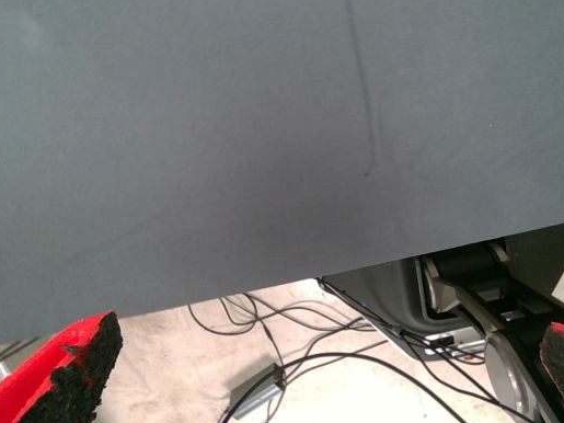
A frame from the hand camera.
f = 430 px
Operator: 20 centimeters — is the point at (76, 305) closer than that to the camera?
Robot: No
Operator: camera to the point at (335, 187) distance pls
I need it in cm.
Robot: 28.2
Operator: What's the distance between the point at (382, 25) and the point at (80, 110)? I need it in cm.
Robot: 18.4
